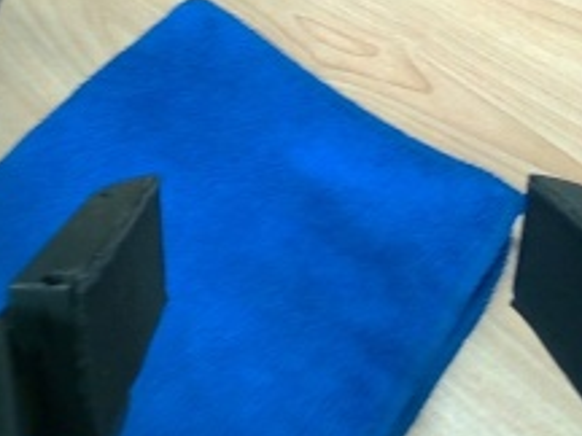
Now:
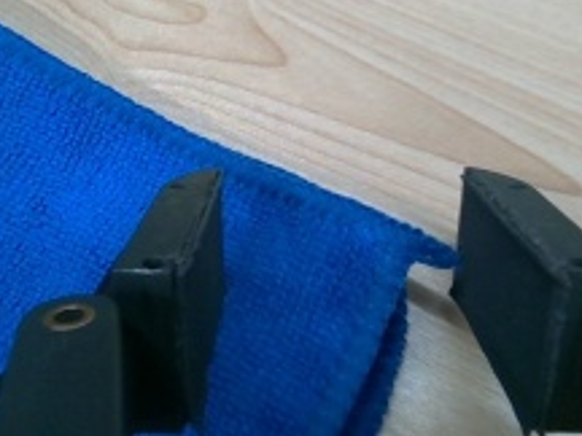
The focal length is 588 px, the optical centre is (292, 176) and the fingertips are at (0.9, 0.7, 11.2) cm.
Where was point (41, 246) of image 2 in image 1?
[275, 179]
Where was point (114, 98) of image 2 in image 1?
[327, 94]
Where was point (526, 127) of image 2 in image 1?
out of view
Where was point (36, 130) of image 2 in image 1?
[276, 105]
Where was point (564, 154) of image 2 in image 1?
out of view
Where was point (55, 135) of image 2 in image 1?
[288, 110]
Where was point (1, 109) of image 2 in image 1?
[256, 88]
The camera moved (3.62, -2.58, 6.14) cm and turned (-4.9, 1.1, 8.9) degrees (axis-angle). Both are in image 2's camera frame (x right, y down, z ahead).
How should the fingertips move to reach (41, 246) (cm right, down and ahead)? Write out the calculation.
In image 1: (275, 179)
Lens distortion: small
Without the rotation = (275, 179) rotated by (4.9, -1.1, -8.9) degrees = (260, 132)
Disparity in x = 260 - 41 = 219 px
Pixels from centre = 260 - 292 = -32 px
Depth = (focal length × move right - pixels from centre × move ahead) / disparity = (588 × 3.62 - (-32) × 6.14) / 219 = (2128.56 - (-196.48)) / 219 = 2325.04 / 219 = 10.6 cm
Right of the camera = (x - centre x) × depth / focal length = (41 - 292) × 10.6 / 588 = -4.5 cm
Down from the camera = (y - centre y) × depth / focal length = (246 - 176) × 10.6 / 588 = 1.3 cm
From the fingertips = (right, down, depth) - fingertips = (-4.5, 1.3, 10.6) - (0.9, 0.7, 11.2) = (-5.4, 0.6, -0.6) cm
If I closed now, would that point be between the fingertips? no
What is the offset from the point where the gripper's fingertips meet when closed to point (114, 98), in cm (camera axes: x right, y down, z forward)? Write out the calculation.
In image 1: (327, 94)
Lens distortion: small
Without the rotation = (327, 94) rotated by (4.9, -1.1, -8.9) degrees = (299, 39)
Disparity in x = 299 - 114 = 185 px
Pixels from centre = 299 - 292 = 7 px
Depth = (focal length × move right - pixels from centre × move ahead) / disparity = (588 × 3.62 - 7 × 6.14) / 185 = (2128.56 - 42.98) / 185 = 2085.58 / 185 = 11.3 cm
Right of the camera = (x - centre x) × depth / focal length = (114 - 292) × 11.3 / 588 = -3.4 cm
Down from the camera = (y - centre y) × depth / focal length = (98 - 176) × 11.3 / 588 = -1.5 cm
From the fingertips = (right, down, depth) - fingertips = (-3.4, -1.5, 11.3) - (0.9, 0.7, 11.2) = (-4.3, -2.2, 0.1) cm
If I closed now, would that point be between the fingertips? no
